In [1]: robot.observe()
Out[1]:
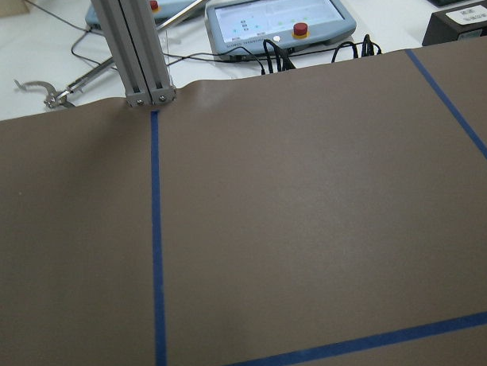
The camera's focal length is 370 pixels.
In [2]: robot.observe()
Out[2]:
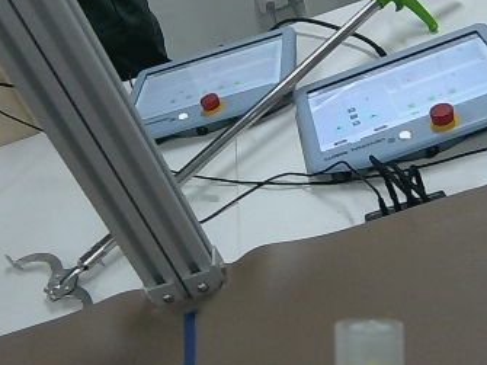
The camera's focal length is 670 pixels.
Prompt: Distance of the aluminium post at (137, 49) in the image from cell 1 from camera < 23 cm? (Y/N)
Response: N

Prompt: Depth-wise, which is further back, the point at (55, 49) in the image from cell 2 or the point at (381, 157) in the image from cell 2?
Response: The farther one is the point at (381, 157) in the image from cell 2.

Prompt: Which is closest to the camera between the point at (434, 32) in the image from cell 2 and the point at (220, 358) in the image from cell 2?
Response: That would be the point at (220, 358) in the image from cell 2.

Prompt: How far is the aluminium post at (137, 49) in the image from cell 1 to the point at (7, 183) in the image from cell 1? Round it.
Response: 24 cm

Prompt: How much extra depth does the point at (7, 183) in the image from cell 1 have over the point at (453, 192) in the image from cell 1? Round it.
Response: Roughly 6 cm.

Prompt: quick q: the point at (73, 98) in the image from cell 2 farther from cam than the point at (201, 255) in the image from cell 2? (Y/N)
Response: N

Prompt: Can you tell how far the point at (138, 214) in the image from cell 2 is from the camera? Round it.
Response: I'd estimate 56 cm.

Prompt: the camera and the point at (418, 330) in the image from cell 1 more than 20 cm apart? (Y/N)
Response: Y

